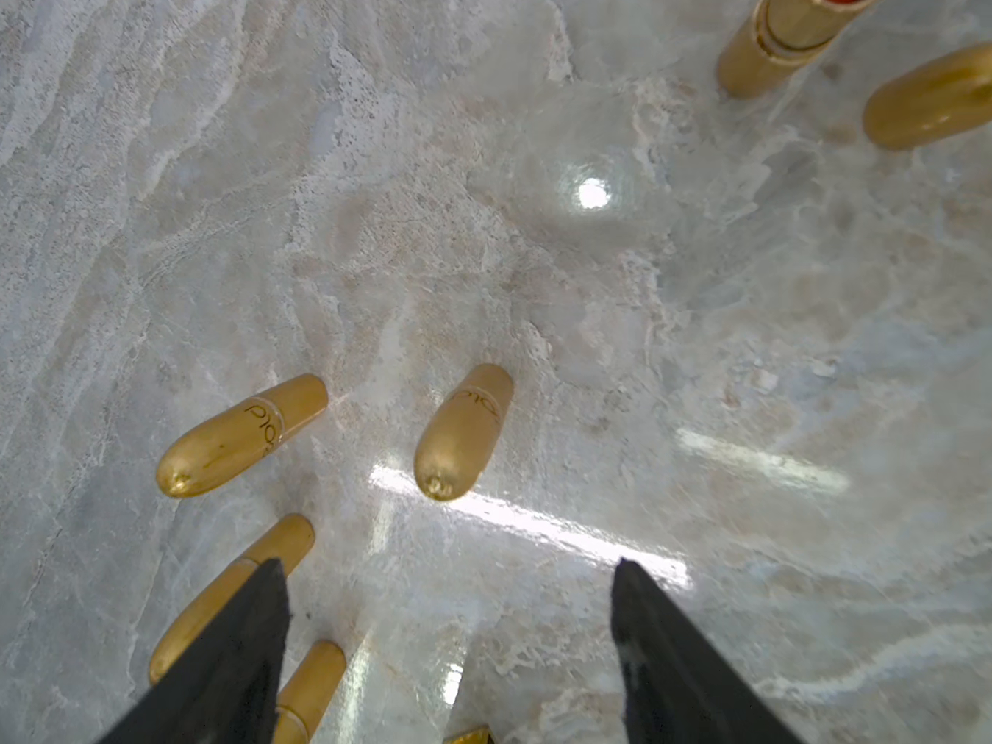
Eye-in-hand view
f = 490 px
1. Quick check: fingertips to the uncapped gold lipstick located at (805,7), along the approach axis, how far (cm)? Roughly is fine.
6 centimetres
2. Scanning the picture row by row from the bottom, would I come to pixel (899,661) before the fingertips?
yes
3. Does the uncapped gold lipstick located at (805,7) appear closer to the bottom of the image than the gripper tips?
no
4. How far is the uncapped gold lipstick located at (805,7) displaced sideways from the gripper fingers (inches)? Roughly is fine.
3 inches to the right
